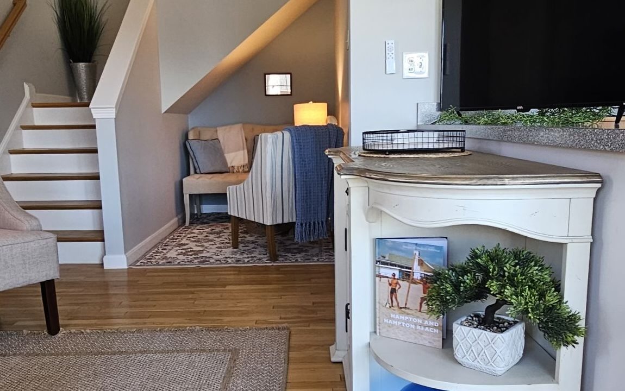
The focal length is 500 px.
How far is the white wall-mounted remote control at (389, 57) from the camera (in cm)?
196.4
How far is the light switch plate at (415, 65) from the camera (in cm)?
196.9
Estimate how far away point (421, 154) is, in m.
1.412
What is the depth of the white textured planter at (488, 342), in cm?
110.2
